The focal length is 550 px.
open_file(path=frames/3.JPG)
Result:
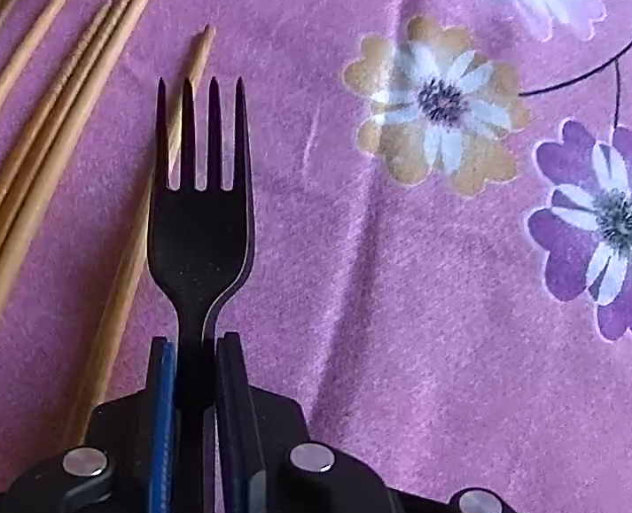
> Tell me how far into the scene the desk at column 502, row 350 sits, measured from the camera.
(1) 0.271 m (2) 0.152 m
(2)
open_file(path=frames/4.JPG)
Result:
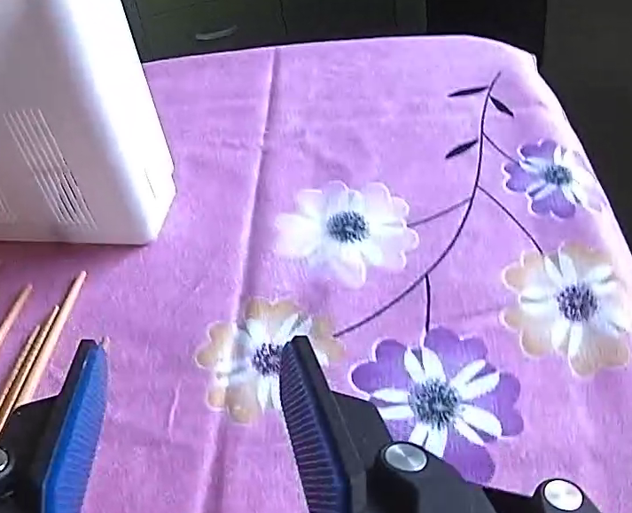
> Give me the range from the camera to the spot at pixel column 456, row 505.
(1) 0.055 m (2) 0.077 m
(2)
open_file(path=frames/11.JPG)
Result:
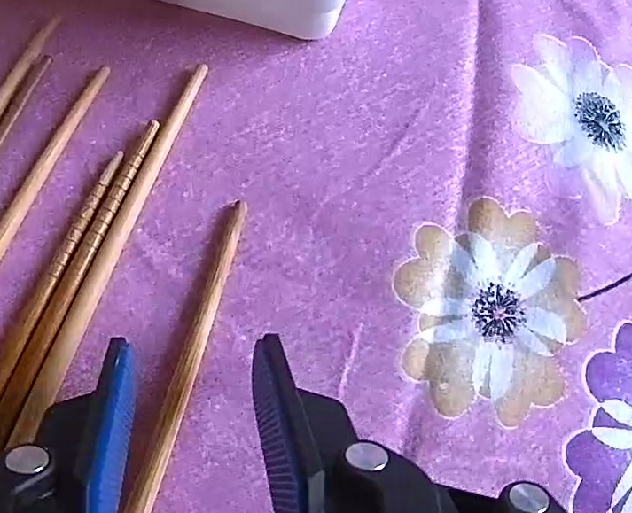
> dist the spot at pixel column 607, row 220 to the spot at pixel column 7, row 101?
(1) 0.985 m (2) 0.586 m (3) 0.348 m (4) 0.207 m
(4)
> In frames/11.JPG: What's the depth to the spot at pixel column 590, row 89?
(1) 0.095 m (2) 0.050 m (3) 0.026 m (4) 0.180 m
(4)
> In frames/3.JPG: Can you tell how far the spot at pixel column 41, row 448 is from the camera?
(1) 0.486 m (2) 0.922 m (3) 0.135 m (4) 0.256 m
(3)
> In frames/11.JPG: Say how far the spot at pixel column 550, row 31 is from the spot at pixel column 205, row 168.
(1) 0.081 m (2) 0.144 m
(2)
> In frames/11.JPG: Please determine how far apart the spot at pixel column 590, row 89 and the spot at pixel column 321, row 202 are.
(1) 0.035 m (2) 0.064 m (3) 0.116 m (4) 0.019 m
(3)
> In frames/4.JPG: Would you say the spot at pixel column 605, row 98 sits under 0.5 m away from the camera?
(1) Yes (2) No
(2)
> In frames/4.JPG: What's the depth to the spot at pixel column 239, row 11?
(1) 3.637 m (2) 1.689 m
(2)
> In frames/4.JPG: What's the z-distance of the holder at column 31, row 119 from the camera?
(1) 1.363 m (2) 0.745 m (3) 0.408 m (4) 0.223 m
(4)
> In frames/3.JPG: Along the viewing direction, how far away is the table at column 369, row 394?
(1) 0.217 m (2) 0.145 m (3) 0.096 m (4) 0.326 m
(2)
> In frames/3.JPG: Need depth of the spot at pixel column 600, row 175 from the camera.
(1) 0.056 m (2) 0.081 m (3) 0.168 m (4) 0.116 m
(3)
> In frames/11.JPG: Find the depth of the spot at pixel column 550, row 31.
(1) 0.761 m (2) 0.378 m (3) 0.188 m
(3)
